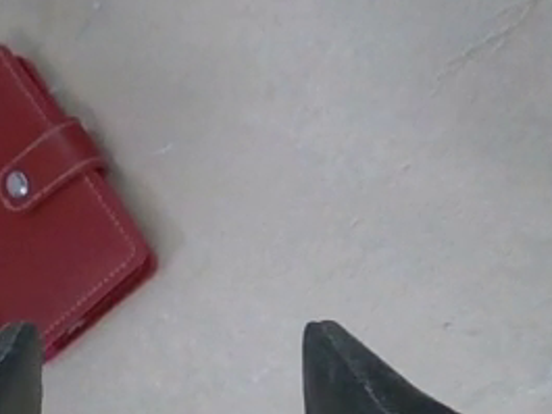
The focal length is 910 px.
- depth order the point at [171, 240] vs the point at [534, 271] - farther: point at [171, 240]
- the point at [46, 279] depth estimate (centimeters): 33.0
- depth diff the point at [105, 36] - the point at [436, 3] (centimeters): 4.8
